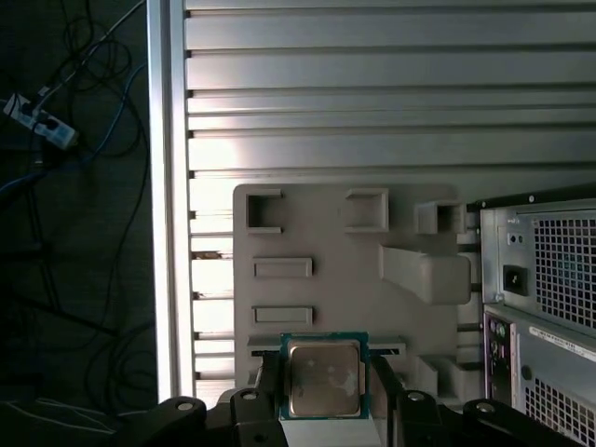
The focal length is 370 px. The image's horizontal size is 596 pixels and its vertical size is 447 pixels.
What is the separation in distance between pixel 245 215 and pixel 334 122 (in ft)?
0.437

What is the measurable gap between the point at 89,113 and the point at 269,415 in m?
1.348

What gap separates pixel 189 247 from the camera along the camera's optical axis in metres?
0.363

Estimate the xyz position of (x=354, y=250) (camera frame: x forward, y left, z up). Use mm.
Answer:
(358, -55, -21)

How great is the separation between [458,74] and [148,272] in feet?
3.587

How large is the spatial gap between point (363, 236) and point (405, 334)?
10.5cm

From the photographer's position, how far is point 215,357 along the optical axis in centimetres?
36.4

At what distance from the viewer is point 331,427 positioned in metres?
0.366

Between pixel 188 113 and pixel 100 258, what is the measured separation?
3.303 feet

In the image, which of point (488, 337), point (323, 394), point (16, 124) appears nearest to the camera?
point (323, 394)

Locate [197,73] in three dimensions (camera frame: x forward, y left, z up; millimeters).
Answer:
(361, 99, 153)

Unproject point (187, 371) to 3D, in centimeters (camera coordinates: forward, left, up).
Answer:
(36.2, 10.9, -14.1)

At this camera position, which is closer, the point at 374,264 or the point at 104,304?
the point at 374,264

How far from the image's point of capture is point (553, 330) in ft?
0.862

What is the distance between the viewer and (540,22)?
366 millimetres

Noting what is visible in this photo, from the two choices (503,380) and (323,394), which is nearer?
(323,394)

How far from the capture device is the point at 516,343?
0.995 feet

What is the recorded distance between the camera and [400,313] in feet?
1.179

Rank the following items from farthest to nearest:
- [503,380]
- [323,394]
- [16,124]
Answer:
[16,124], [503,380], [323,394]

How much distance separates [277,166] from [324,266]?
0.109 meters

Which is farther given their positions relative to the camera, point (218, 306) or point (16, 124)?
point (16, 124)

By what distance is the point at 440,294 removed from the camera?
8.62 inches

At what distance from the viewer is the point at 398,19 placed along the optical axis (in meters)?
0.364
